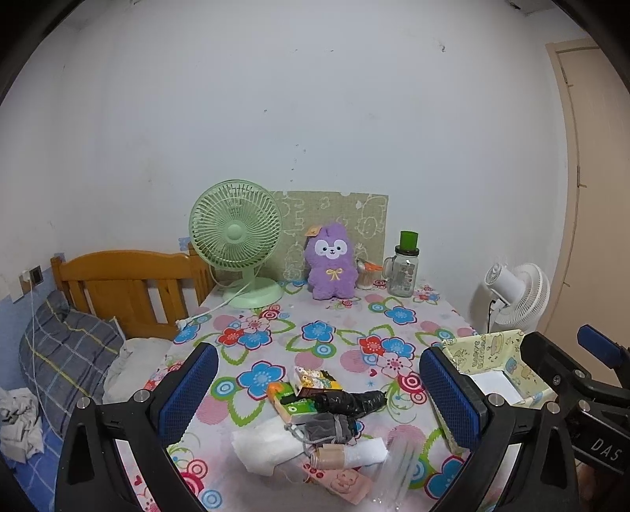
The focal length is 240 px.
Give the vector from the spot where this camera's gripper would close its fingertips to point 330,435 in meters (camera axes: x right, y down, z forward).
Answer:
(0.017, 0.167, 0.128)

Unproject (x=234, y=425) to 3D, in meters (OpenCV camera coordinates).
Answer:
(-0.122, 0.221, 0.291)

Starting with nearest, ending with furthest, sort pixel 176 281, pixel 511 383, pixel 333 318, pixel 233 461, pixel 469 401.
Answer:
pixel 469 401 → pixel 233 461 → pixel 511 383 → pixel 333 318 → pixel 176 281

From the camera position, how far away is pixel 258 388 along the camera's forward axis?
36.6 centimetres

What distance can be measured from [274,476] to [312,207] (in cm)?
68.2

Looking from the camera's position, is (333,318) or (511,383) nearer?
(511,383)

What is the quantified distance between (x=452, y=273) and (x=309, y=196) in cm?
60.5

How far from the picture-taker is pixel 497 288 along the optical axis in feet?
2.27

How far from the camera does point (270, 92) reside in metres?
0.58

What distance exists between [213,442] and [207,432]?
0.79 inches

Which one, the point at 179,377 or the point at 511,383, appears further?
the point at 511,383

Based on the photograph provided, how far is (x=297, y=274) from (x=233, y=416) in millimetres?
543

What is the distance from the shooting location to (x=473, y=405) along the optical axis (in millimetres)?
61

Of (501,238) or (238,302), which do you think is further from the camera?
(501,238)

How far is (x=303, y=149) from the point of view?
25.79 inches

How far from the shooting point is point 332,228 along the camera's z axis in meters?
0.72

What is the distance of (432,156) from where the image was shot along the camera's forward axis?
2.220 feet

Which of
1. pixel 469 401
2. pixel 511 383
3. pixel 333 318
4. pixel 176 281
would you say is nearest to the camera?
pixel 469 401

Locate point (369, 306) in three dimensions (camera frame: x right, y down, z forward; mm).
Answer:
(140, 84, 639)

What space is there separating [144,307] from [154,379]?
0.57 metres

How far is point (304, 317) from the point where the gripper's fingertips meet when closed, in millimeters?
461

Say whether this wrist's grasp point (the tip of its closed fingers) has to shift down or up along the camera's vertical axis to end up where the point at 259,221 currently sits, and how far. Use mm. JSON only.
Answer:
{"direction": "up", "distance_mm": 153}

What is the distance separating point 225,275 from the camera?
2.561 ft

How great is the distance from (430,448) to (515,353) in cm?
24.8

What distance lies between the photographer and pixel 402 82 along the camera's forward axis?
1.886ft

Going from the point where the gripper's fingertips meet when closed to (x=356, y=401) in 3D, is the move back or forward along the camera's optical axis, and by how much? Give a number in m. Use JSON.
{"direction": "forward", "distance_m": 0.180}

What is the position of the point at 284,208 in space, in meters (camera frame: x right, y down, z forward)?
(-0.101, -0.204, 0.719)
